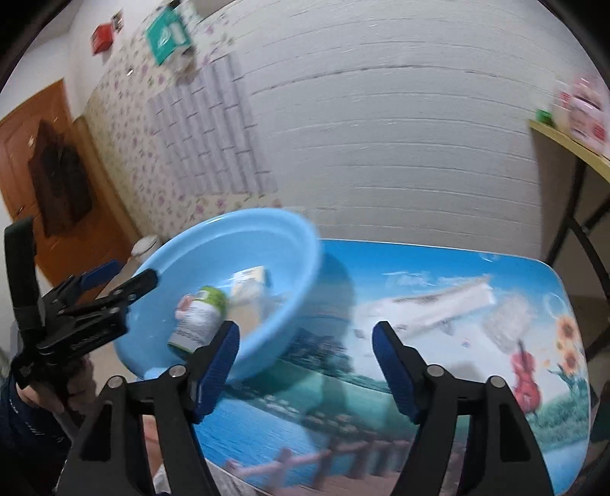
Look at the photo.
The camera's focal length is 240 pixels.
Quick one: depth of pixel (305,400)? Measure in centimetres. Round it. Approximately 20 cm.
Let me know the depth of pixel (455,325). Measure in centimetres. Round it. About 22 cm from the camera.
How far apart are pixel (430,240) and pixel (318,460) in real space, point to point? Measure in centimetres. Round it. Somewhere around 80 cm.
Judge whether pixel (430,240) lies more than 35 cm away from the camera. Yes
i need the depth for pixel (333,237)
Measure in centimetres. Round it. Depth: 94 cm.
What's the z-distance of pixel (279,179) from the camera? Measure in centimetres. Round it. 85 cm, roughly.
